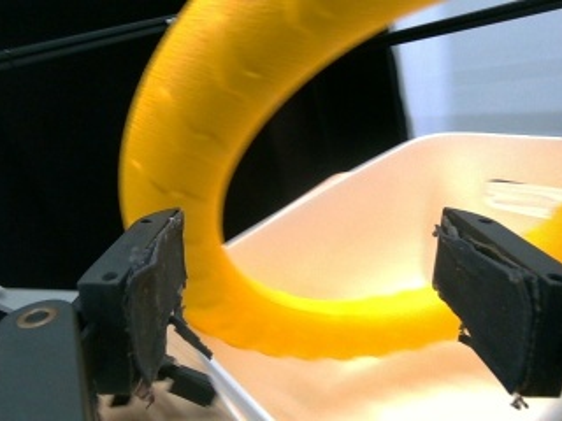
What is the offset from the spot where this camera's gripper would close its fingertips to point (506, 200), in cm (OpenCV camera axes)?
(17.9, -1.7, 20.3)

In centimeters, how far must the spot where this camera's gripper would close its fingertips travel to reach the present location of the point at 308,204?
18.1

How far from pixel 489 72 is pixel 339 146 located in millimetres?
655

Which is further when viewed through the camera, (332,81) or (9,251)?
(332,81)

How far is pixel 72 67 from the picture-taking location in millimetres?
1045

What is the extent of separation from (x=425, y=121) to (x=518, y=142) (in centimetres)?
159.3

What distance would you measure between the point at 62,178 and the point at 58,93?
0.772 feet

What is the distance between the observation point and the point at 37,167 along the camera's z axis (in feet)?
3.43

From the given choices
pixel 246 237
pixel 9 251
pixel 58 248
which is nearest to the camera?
pixel 246 237

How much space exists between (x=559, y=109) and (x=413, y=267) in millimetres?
1479

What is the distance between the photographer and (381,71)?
5.500 ft

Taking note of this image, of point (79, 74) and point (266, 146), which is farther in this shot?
point (266, 146)

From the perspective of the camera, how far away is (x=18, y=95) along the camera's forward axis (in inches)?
38.61

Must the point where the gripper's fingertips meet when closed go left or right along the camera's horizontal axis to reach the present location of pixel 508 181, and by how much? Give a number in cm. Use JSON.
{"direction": "right", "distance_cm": 17.8}

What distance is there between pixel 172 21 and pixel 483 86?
122.5 centimetres

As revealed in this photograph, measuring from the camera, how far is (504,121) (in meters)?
1.56

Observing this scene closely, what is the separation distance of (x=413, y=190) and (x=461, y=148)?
51 mm

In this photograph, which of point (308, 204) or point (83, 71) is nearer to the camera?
point (308, 204)

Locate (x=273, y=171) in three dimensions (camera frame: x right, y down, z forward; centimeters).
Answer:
(-3.2, -15.9, 153.4)

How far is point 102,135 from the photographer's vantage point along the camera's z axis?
44.88 inches

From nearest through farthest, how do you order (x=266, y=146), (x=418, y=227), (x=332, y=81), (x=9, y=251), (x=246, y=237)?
(x=246, y=237) < (x=418, y=227) < (x=9, y=251) < (x=266, y=146) < (x=332, y=81)

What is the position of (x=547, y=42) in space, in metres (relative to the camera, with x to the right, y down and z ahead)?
(0.940, -0.593, 1.350)

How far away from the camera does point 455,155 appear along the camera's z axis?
318 mm

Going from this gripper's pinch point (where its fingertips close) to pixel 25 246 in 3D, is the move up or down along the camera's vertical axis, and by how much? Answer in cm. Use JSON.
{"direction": "down", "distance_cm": 9.3}

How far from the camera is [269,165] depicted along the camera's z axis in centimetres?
152.0

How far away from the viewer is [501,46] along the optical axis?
144.6 centimetres

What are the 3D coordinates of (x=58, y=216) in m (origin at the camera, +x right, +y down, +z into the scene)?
(-0.652, 0.018, 1.104)
